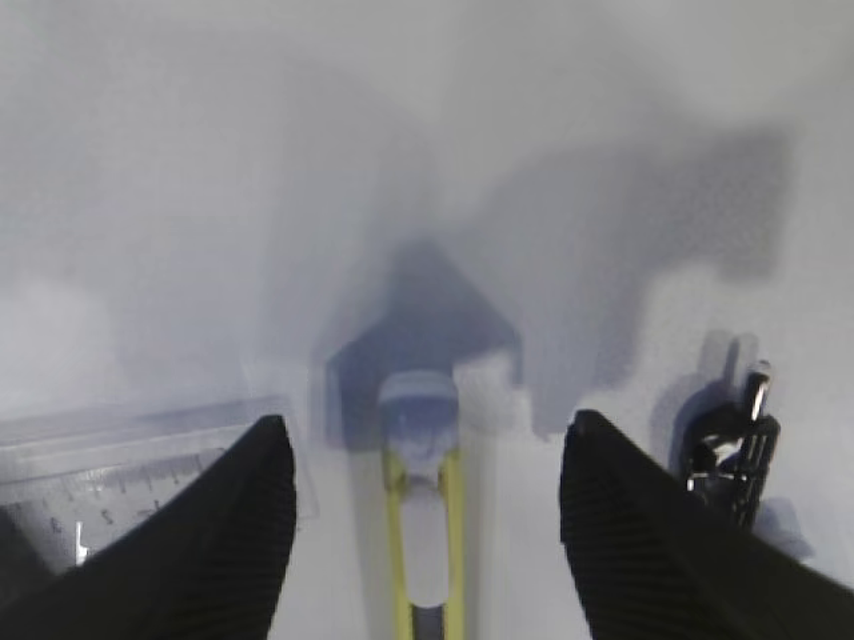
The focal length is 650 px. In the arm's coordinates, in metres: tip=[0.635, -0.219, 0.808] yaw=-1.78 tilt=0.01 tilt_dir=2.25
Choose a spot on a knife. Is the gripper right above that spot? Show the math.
Knife: pixel (424, 535)
Where the gripper would land: (423, 432)
Offset right in the image: about 0.000 m
Offset up in the image: about -0.021 m
Image right, in the arm's axes = (cos(yaw), sin(yaw)) = (cos(-1.78), sin(-1.78)) = (-0.208, -0.978)
Image up, in the arm's axes = (-sin(yaw), cos(yaw)) = (0.978, -0.208)
Move = offset right * image right + offset up * image up = 0.000 * (-0.208, -0.978) + (-0.021) * (0.978, -0.208) = (-0.021, 0.004) m
Goal = tip + move = (0.635, -0.219) + (-0.021, 0.004) = (0.614, -0.215) m
Distance to move = sqrt((-0.021)^2 + 0.004^2) = 0.021 m
Lined up (within 0.02 m)? 0.021 >= 0.02, so no
